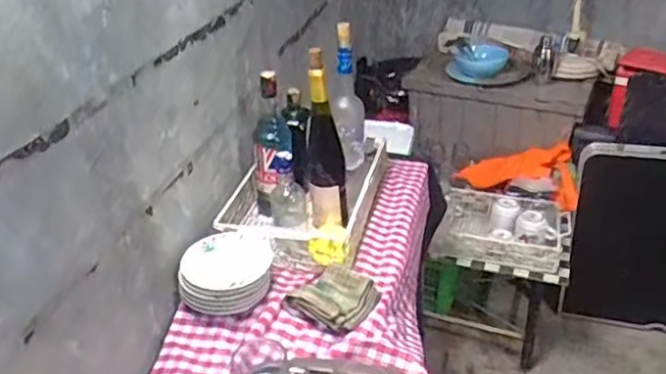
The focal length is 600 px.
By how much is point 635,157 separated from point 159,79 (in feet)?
4.947

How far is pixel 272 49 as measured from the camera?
137.2cm

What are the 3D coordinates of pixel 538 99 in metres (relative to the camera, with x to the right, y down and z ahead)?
(0.657, -0.281, 1.936)

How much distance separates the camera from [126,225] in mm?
875

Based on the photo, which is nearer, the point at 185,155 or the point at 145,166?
the point at 145,166

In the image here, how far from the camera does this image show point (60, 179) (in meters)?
0.723

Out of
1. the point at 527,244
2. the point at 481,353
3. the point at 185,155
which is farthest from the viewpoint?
the point at 481,353

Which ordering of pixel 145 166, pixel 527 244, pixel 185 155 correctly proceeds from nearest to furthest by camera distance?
pixel 145 166, pixel 185 155, pixel 527 244

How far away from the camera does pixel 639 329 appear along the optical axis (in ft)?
6.698

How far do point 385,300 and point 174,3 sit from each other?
0.586 meters

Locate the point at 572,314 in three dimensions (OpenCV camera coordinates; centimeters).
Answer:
(81.9, 43.7, 206.6)

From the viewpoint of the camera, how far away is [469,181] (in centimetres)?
200.2

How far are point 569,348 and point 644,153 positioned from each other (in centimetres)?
66.4

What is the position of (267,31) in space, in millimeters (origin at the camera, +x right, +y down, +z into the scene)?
(-143, -340, 1325)

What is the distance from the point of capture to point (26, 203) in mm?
669

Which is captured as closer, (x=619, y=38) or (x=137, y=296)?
(x=137, y=296)

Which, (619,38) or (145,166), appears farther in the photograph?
(619,38)

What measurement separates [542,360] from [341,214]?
1167 mm

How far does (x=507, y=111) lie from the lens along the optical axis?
1.962 m

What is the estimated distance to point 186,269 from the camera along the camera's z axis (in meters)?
0.993

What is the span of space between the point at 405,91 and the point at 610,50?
72.7cm

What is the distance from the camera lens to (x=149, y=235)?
933mm

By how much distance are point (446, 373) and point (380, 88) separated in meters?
1.012
